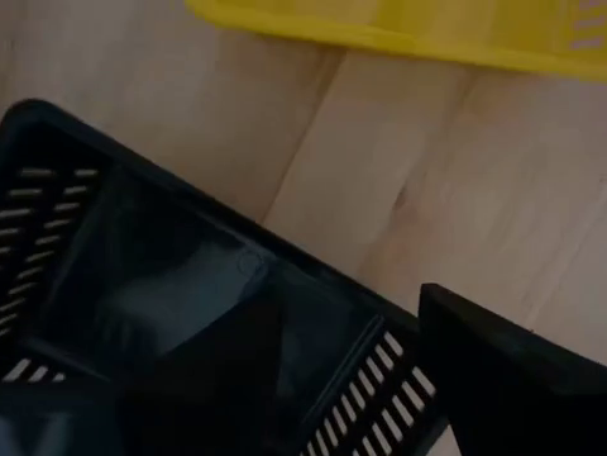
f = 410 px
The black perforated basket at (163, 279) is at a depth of 17.1 centimetres.
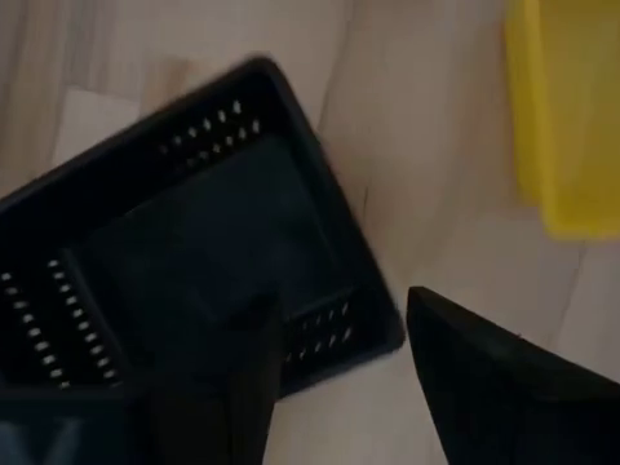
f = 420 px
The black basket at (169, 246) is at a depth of 21.8 centimetres.
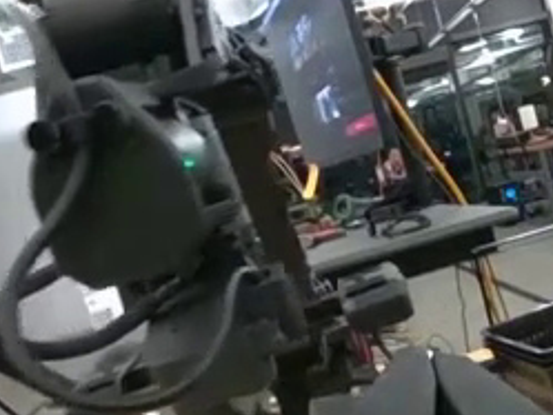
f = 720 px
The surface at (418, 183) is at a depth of 136.6 centimetres.
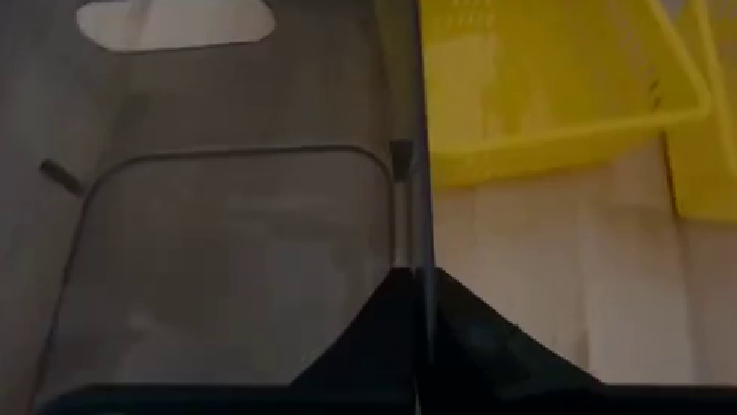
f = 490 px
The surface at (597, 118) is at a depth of 23.8 centimetres.
